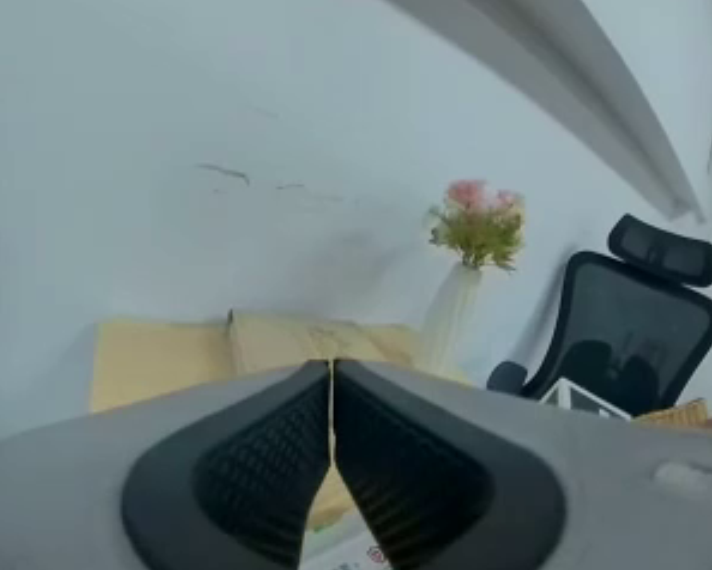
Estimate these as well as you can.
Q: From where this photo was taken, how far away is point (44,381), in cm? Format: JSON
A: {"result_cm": 48.1}
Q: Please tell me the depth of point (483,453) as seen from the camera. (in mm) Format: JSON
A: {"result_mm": 66}
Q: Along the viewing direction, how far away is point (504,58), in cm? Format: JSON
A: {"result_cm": 64.9}
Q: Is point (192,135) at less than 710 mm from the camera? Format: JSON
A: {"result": true}
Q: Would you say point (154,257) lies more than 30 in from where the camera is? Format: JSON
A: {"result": false}
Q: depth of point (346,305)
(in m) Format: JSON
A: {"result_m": 0.717}
